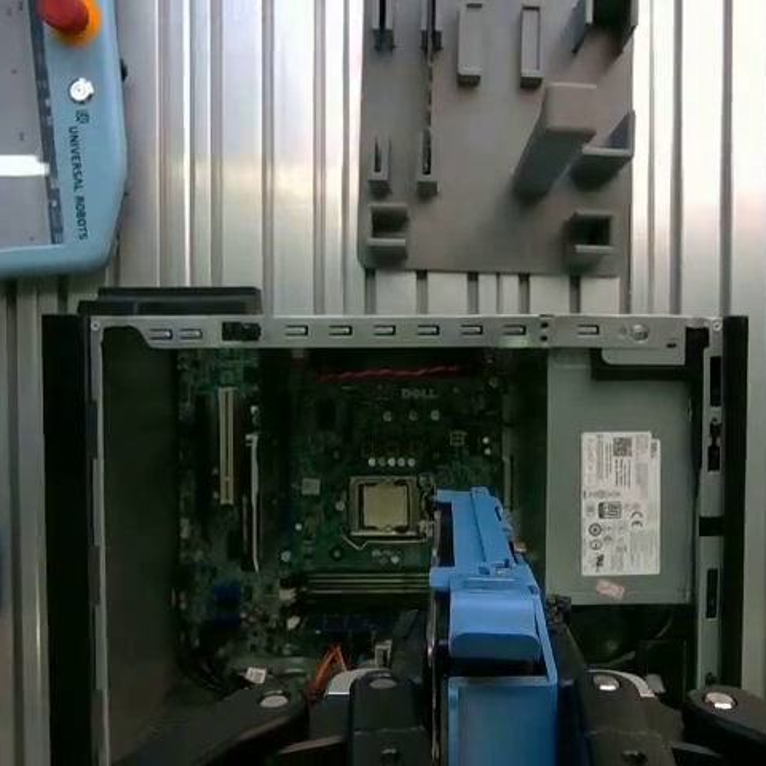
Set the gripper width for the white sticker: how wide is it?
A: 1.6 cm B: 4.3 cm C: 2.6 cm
B: 4.3 cm
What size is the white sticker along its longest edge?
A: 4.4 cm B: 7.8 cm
B: 7.8 cm
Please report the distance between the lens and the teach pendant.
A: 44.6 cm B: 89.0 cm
A: 44.6 cm
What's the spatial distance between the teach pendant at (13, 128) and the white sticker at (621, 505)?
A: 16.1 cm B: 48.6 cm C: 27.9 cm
B: 48.6 cm
